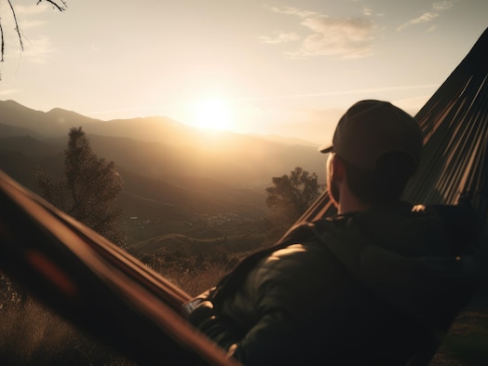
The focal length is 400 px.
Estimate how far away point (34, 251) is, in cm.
54.2
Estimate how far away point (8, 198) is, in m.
0.540
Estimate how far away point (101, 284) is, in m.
0.559
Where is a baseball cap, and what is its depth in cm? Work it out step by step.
Position in the image: (374, 134)
Edges: (318, 149), (421, 130)
Apparent size = √((421 - 318)² + (149 - 130)²) = 105 px
Physical size ≈ 25.6 cm
Depth = focal length × physical size / apparent size = 400 × 25.6 / 105 = 97.5 cm
